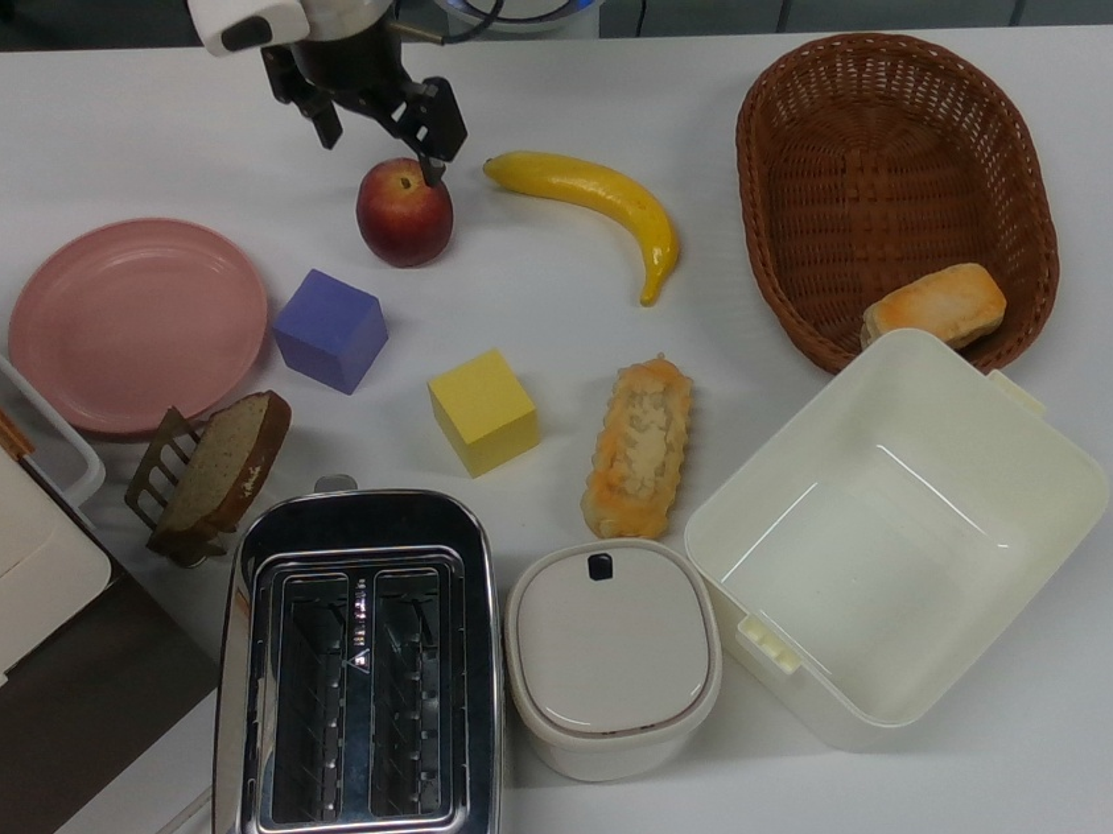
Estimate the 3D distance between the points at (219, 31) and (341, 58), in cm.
8.0
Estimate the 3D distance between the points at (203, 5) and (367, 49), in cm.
10.4
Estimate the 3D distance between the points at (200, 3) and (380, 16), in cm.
11.4
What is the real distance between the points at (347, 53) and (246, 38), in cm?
6.7
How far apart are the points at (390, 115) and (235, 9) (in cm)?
14.4
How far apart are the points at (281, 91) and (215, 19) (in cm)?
15.5
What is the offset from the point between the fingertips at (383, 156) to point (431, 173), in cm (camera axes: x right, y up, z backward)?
4.1, -2.0, 2.4
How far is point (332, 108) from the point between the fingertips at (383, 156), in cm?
5.2
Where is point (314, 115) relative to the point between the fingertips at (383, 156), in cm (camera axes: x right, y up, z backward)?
-4.7, 2.4, 2.7
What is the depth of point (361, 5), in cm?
74.2
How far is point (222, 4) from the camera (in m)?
0.73
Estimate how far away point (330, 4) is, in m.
0.73
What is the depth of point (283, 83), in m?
0.87
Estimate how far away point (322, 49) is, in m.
0.77
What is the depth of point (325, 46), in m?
0.77
